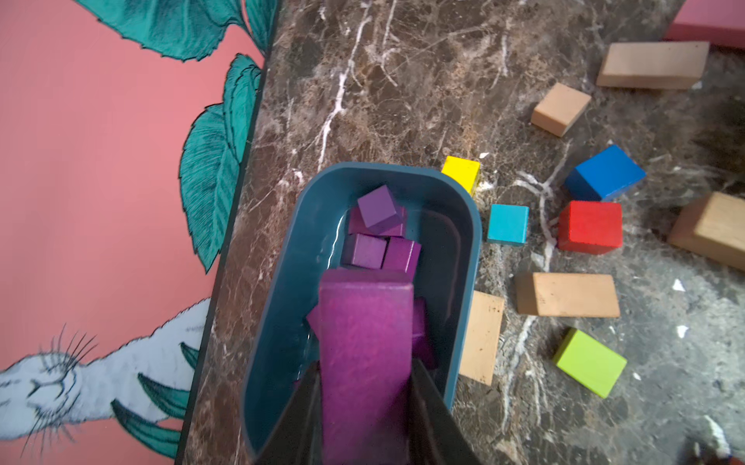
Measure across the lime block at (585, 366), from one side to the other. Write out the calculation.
True size ≈ 2.9 cm
Edge pixels: (577, 381), (600, 343)
Size in the image = √((600 - 577)² + (381 - 343)²) = 44 px
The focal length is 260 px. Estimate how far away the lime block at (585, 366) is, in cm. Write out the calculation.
Depth = focal length × true size / size in the image = 260 × 2.9 / 44 = 17.1 cm
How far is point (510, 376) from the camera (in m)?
0.207
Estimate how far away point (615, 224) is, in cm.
17.9
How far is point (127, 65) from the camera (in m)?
0.301
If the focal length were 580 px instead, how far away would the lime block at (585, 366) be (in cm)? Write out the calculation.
Depth = focal length × true size / size in the image = 580 × 2.9 / 44 = 38.2 cm
